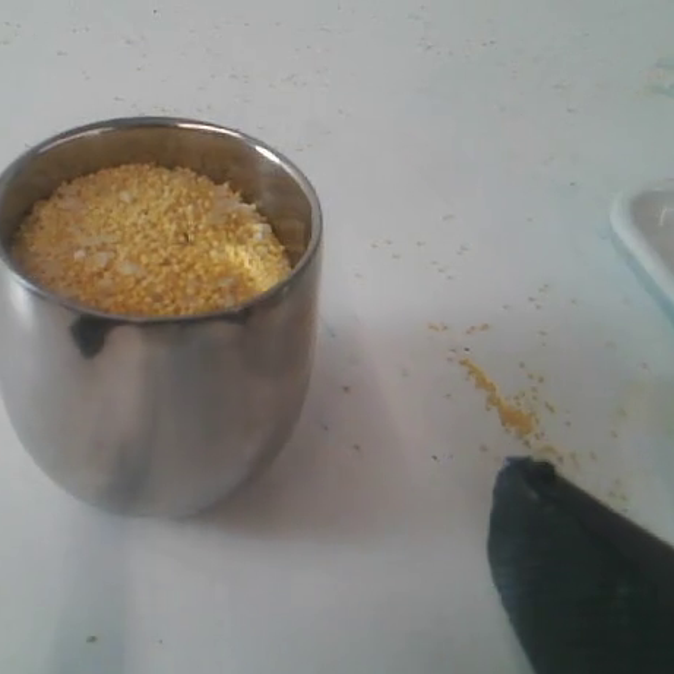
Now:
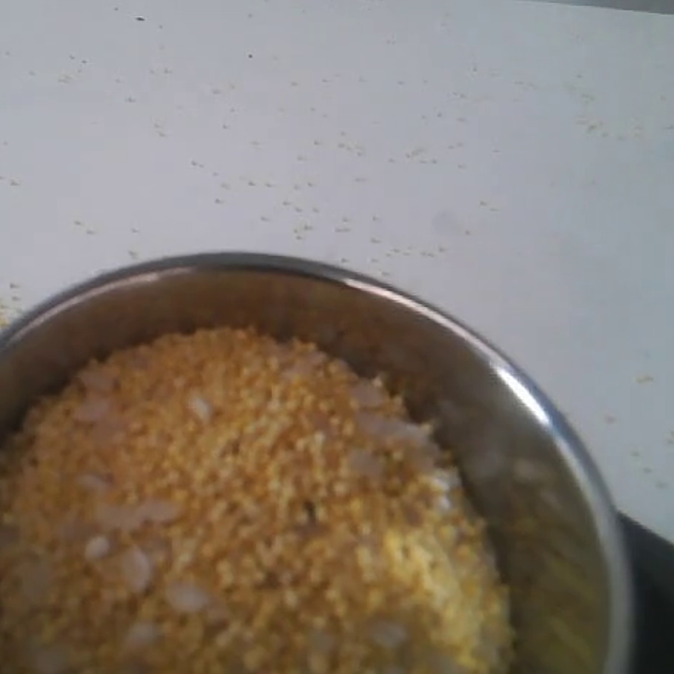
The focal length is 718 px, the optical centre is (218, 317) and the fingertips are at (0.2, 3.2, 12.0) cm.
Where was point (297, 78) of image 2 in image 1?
[194, 27]
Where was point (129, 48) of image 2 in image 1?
[53, 12]
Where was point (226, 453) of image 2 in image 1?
[141, 214]
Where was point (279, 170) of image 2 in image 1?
[184, 98]
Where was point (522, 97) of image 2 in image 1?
[375, 27]
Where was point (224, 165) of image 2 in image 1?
[139, 99]
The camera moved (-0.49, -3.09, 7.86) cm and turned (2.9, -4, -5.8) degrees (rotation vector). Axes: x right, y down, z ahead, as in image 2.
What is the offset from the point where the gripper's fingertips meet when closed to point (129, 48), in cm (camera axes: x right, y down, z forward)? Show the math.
Same point in image 1: (53, 12)
Lens distortion: small
Corrected for the turn = (53, 12) rotated by (-2.9, 4, 5.8) degrees = (136, 45)
Parallax in x = 136 - 129 = 7 px, too small to triangulate
Depth ~ 32.9 cm
Right of the camera = (x - centre x) * depth / focal length = (129 - 218) * 32.9 / 718 = -4.1 cm
Down from the camera = (y - centre y) * depth / focal length = (48 - 317) * 32.9 / 718 = -12.3 cm
From the fingertips = (right, down, depth) - fingertips = (-4.1, -12.3, 32.9) - (0.2, 3.2, 12.0) = (-4.3, -15.5, 20.9) cm
Is that point where the fingertips would close? no
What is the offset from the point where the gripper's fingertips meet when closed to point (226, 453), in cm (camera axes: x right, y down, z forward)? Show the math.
Same point in image 1: (141, 214)
Lens distortion: small
Corrected for the turn = (141, 214) rotated by (-2.9, 4, 5.8) degrees = (200, 247)
Parallax in y = 247 - 453 = -206 px
Pixels from centre = 247 - 317 = -70 px
Depth = (focal length * move down - pixels from centre * move ahead) / parallax = (718 * (-3.09) - (-70) * 7.86) / (-206) = (-2218.62 - (-550.2)) / (-206) = -1668.42 / (-206) = 8.1 cm
Right of the camera = (x - centre x) * depth / focal length = (226 - 218) * 8.1 / 718 = 0.1 cm
Down from the camera = (y - centre y) * depth / focal length = (453 - 317) * 8.1 / 718 = 1.5 cm
From the fingertips = (right, down, depth) - fingertips = (0.1, 1.5, 8.1) - (0.2, 3.2, 12.0) = (-0.1, -1.7, -3.9) cm
Is that point where the fingertips would close? no
